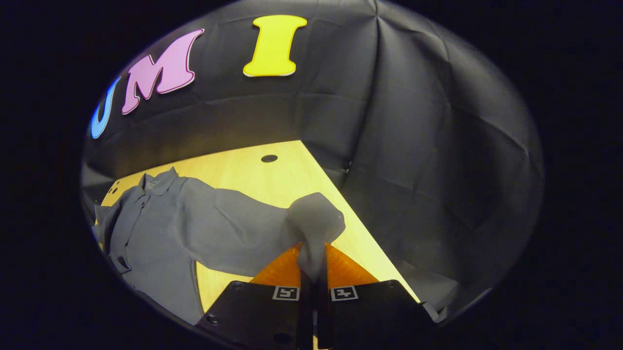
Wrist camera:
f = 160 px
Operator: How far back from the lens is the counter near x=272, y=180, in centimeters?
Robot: It's 38.3 cm away.
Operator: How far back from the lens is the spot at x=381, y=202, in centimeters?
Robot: It's 50.9 cm away.
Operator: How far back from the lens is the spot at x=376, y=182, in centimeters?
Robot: It's 51.0 cm away.
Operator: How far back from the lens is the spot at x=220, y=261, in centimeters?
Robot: It's 16.8 cm away.
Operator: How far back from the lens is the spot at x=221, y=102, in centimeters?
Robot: It's 37.8 cm away.
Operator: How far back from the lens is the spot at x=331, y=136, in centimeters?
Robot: It's 59.1 cm away.
